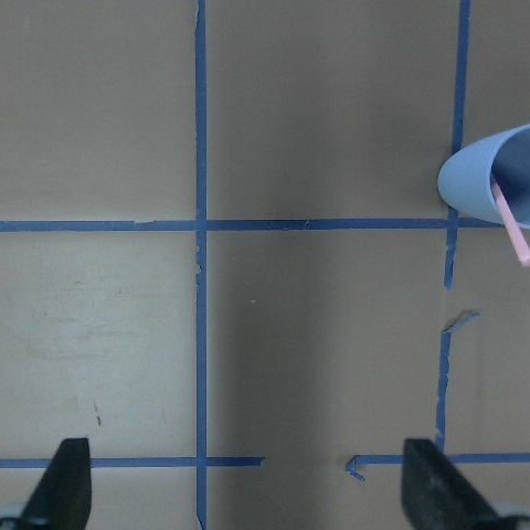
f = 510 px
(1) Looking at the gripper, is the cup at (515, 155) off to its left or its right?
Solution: Right
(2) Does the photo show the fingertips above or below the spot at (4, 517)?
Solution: Above
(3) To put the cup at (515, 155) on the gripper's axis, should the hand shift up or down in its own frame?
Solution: Up
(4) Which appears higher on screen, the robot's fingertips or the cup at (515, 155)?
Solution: The cup at (515, 155)
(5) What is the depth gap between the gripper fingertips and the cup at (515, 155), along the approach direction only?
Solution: Approx. 0.297 m
